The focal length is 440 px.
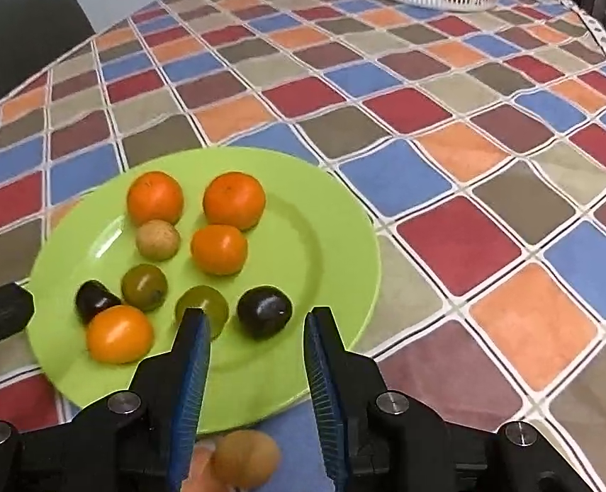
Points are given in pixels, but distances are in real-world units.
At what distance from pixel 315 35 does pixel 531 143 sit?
317mm

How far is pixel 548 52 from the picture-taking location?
1.592 ft

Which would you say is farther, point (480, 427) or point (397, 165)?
point (397, 165)

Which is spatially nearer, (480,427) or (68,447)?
(68,447)

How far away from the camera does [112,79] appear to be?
0.473 metres

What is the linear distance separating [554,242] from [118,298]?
0.279 meters

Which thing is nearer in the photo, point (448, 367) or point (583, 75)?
point (448, 367)

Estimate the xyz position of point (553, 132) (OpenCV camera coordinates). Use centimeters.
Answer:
(23.8, -9.9, 35.3)

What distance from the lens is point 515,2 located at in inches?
25.44

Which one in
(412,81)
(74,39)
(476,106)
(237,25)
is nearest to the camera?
(476,106)

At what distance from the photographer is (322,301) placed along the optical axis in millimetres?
230

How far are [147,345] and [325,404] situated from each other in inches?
5.70

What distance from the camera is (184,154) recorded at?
316 mm

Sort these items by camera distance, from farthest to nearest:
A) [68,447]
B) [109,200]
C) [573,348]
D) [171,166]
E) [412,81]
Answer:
[412,81] > [171,166] > [109,200] > [573,348] > [68,447]

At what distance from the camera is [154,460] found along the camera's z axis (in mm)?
67

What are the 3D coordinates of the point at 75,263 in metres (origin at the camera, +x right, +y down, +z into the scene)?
(-0.145, 0.014, 0.254)

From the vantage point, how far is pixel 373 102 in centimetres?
39.4

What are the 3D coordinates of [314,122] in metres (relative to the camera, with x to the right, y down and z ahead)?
(0.011, -0.107, 0.372)

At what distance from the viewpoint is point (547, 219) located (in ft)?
0.921

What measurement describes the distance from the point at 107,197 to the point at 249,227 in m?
0.108

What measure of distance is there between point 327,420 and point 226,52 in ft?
1.653

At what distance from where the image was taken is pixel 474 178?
1.028 feet

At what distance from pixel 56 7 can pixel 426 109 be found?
100.7 cm
